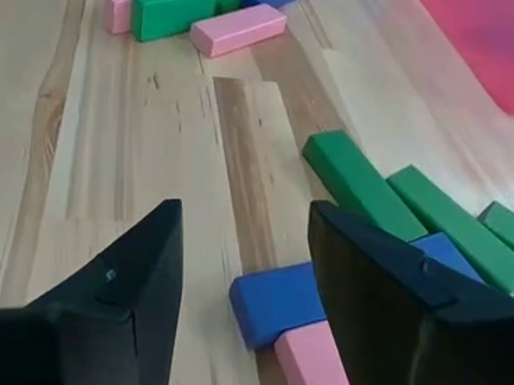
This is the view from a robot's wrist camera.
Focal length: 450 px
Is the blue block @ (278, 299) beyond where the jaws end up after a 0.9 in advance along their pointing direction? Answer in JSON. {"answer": true}
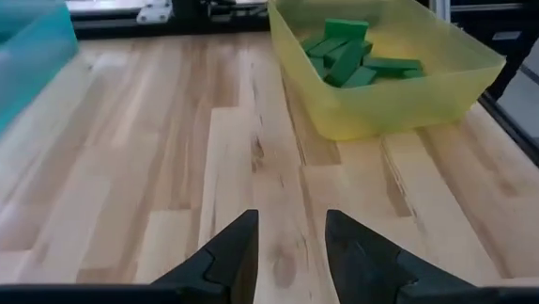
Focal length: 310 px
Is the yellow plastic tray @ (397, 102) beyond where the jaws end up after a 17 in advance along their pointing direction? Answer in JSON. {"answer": false}
